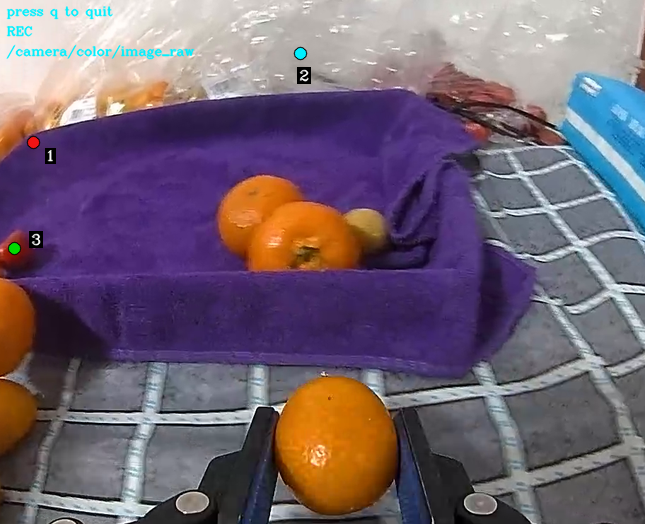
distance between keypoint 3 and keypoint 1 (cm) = 15.8
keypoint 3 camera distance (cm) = 20.5
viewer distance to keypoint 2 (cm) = 31.4
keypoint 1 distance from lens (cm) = 30.8
